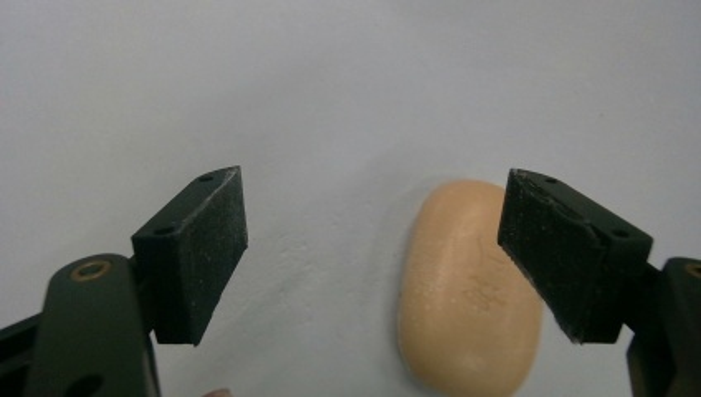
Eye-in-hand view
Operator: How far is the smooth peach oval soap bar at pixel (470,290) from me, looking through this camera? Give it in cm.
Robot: 14.0 cm
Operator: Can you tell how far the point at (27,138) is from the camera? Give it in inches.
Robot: 6.7 in
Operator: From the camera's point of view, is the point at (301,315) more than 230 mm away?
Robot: No
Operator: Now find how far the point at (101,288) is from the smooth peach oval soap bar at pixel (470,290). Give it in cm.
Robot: 12.1 cm
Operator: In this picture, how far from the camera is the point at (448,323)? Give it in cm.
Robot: 13.6 cm
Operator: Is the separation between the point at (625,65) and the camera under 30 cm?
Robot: Yes
